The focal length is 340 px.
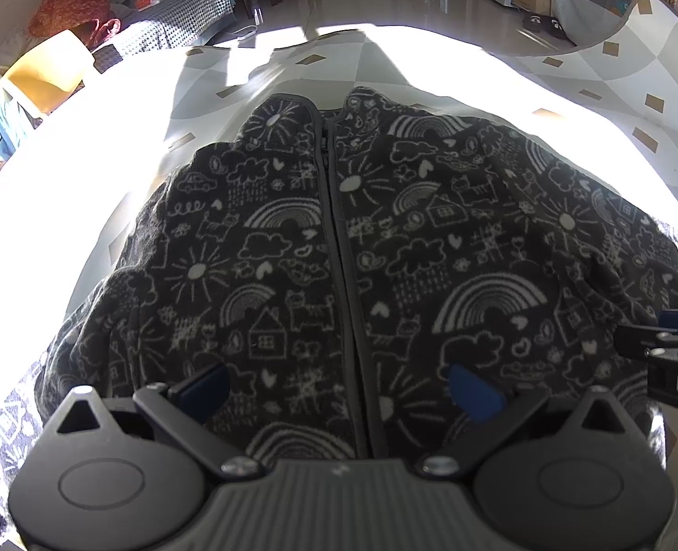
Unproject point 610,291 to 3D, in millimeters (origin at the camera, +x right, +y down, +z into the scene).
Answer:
(186, 9, 178)

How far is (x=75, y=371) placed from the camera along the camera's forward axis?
206 millimetres

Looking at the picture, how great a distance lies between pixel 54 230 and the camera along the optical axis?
12.75 inches

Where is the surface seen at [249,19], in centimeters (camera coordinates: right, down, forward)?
(-51.8, -149.0, 151.7)

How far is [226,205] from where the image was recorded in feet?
0.888

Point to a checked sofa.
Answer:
[173,13]

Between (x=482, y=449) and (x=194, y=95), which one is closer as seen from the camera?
(x=482, y=449)

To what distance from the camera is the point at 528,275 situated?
21.0 centimetres

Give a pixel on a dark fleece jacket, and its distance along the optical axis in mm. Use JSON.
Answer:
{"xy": [378, 255], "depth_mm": 223}

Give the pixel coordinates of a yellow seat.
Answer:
(45, 72)

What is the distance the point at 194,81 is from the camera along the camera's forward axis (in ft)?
1.758

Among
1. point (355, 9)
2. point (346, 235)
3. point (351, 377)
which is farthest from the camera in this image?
point (355, 9)

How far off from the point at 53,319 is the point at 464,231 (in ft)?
1.366

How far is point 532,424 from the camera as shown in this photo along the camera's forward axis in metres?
0.074

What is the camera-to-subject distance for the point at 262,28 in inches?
54.62

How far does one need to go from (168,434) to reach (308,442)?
0.110 m

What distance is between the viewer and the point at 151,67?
1.795ft

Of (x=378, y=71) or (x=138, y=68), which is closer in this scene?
(x=378, y=71)

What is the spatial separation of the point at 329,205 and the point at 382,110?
112 millimetres

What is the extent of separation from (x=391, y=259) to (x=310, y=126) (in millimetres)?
150
